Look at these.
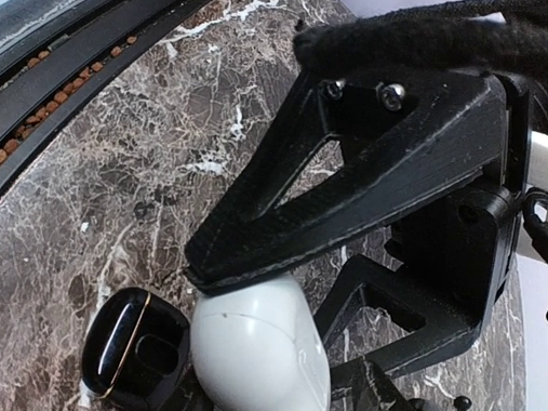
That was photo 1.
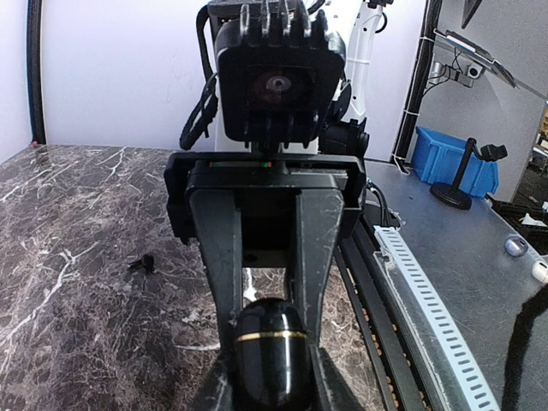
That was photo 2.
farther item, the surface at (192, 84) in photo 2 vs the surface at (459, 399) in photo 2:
The surface at (192, 84) in photo 2
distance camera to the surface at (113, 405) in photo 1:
14.0 cm
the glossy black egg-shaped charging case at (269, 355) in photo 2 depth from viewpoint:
7.1 cm
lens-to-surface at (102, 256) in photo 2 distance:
31.3 cm
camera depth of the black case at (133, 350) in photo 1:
13.5 cm
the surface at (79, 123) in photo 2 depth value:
66.2 cm
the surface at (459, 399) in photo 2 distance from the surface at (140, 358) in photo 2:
29.7 cm
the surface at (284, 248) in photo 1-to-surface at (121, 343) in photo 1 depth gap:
6.0 cm
